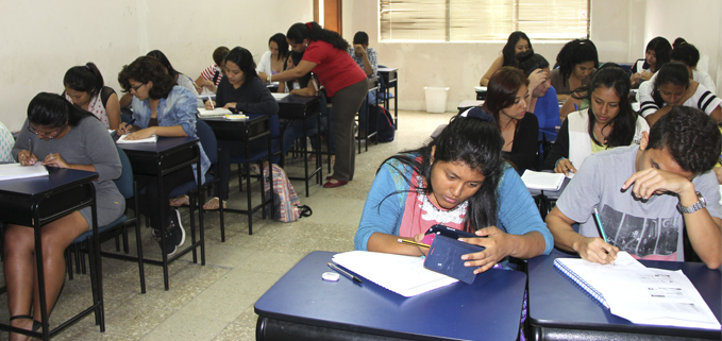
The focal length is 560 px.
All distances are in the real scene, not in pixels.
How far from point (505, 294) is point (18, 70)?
12.4ft

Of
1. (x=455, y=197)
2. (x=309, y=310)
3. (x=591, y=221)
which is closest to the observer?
(x=309, y=310)

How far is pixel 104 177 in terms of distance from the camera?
2734 mm

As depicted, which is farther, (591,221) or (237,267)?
(237,267)

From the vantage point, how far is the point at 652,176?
158 centimetres

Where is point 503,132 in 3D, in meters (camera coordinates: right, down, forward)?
(0.81, -0.22, 3.21)

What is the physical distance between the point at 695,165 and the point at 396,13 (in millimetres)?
8551

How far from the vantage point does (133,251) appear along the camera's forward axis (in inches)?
141

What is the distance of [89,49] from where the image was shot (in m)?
4.45

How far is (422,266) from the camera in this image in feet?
4.99

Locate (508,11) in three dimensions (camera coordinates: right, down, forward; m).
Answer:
(2.40, -2.59, 9.13)

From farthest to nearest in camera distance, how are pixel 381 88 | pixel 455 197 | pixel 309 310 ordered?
pixel 381 88 > pixel 455 197 > pixel 309 310

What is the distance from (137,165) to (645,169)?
2462 millimetres

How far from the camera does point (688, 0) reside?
19.2 ft

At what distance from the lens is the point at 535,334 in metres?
1.29

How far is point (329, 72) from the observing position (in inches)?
201

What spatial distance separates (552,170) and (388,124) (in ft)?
14.1

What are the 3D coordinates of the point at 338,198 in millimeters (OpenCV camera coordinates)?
(-191, 236, 4816)

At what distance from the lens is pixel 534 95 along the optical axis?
12.8 feet

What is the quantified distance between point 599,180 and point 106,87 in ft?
11.2

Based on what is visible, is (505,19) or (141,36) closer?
(141,36)

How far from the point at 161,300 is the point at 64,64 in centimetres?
229

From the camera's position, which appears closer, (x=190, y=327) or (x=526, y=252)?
(x=526, y=252)
